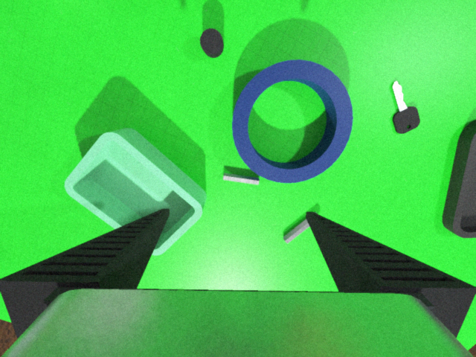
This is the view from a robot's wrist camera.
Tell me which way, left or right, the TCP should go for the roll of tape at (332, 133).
right
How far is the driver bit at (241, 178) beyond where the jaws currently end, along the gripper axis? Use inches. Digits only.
3.5
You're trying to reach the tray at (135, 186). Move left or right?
left
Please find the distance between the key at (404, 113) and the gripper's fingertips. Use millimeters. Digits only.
189
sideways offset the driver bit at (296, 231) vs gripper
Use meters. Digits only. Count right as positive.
+0.064
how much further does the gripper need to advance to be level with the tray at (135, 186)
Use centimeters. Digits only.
9.2
